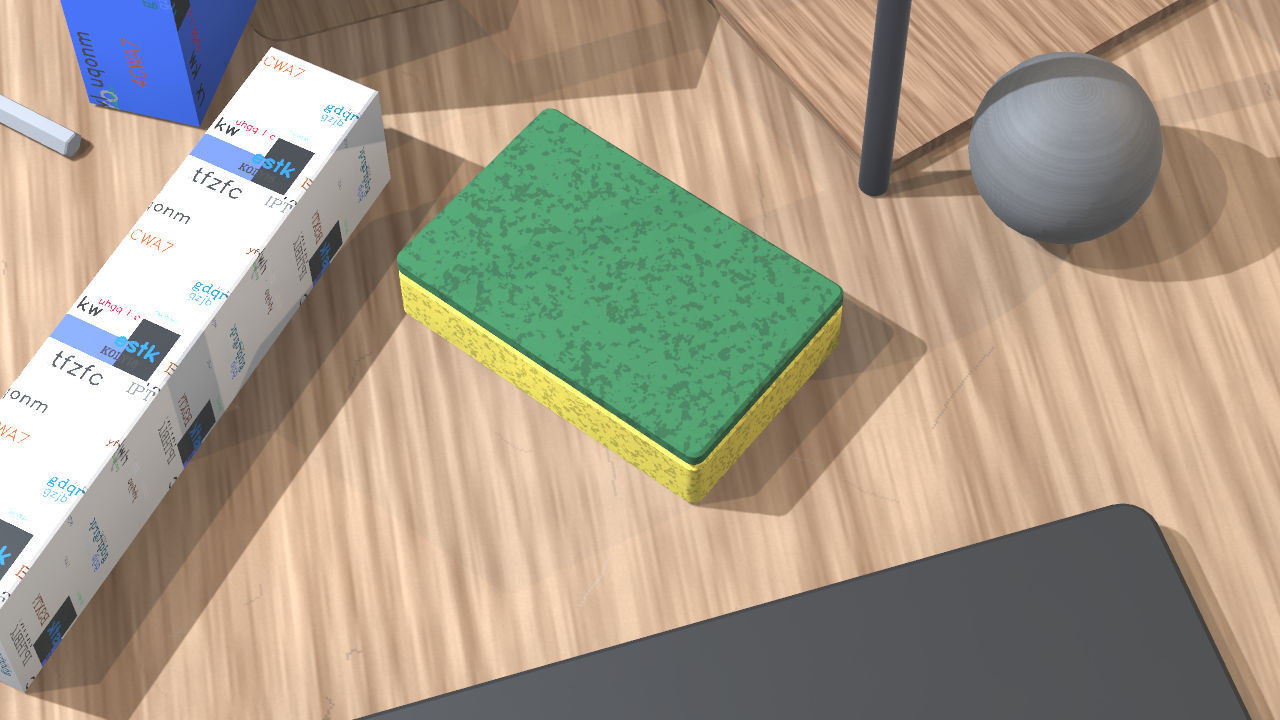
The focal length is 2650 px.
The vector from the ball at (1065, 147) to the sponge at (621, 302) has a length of 13.4 centimetres.
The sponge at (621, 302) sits 75.7 centimetres from the camera.
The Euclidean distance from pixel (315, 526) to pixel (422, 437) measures 4.1 centimetres.
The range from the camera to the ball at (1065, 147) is 75.7 centimetres.
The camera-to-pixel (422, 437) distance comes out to 76.6 centimetres.
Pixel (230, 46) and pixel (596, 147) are 13.1 centimetres apart.
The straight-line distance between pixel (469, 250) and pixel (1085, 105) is 18.2 centimetres.
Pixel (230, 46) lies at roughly 83.6 centimetres from the camera.
